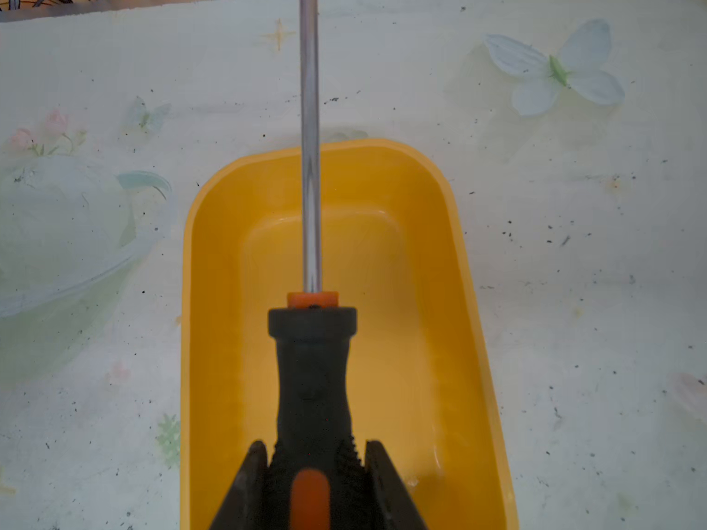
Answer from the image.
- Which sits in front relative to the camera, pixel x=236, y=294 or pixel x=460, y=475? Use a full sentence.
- Of pixel x=460, y=475 and pixel x=236, y=294, the one nearer the lens is pixel x=460, y=475.
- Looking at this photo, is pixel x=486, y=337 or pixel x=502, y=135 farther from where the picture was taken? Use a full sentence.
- Of pixel x=486, y=337 and pixel x=502, y=135, the more remote from the camera is pixel x=502, y=135.
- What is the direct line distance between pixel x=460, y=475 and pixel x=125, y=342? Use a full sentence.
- A straight line from pixel x=460, y=475 to pixel x=125, y=342 would be 251 millimeters long.
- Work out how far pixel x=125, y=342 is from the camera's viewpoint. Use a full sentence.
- Pixel x=125, y=342 has a depth from the camera of 224 millimeters.
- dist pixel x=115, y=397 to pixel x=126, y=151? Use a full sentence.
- The distance from pixel x=115, y=397 to pixel x=126, y=151 is 196 millimeters.
